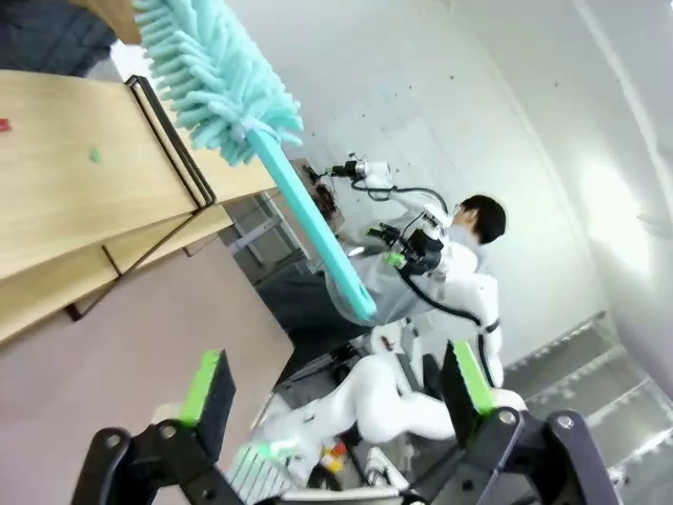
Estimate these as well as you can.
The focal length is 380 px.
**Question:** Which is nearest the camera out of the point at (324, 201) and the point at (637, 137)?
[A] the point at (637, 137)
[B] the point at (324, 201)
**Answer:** [A] the point at (637, 137)

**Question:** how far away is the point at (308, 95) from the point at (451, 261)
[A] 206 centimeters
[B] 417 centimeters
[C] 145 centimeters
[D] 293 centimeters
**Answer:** [D] 293 centimeters

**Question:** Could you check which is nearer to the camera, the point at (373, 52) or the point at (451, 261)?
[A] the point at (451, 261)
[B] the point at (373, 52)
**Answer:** [A] the point at (451, 261)

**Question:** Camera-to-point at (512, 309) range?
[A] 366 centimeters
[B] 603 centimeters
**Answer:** [A] 366 centimeters

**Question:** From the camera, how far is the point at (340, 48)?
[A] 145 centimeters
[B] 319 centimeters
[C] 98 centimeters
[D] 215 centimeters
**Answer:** [B] 319 centimeters

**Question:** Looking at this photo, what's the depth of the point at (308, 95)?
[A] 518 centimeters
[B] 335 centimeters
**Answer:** [B] 335 centimeters

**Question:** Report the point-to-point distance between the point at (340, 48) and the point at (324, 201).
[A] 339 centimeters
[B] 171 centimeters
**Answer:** [B] 171 centimeters

